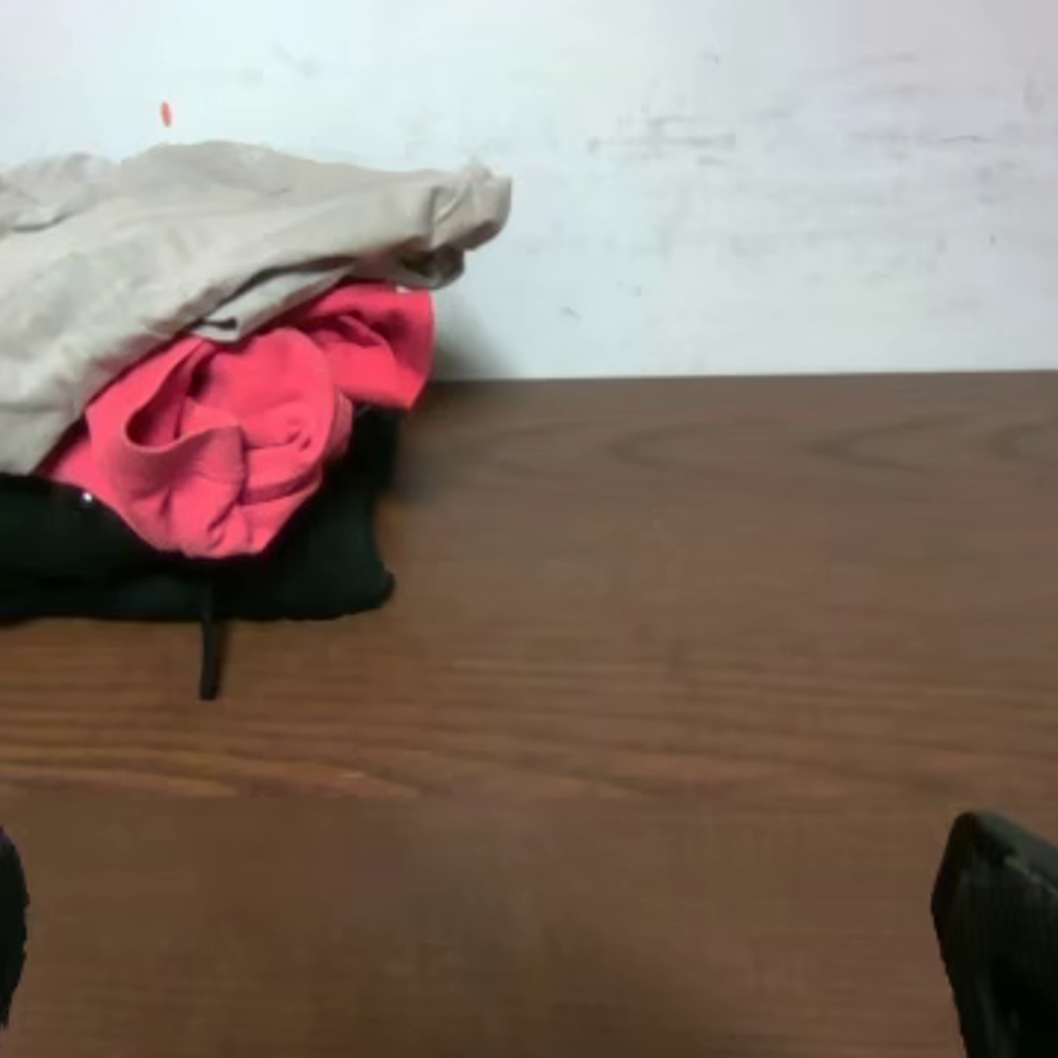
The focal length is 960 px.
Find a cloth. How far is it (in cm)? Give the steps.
Position in the image: (220, 424)
Edges: (129, 522), (372, 284)
Apparent size = √((372 - 129)² + (522 - 284)²) = 340 px
True size ≈ 13.3 cm
Distance = focal length × true size / apparent size = 960 × 13.3 / 340 = 37.6 cm
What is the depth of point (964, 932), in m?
0.090
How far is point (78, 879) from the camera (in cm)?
30.0
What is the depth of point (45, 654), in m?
0.398
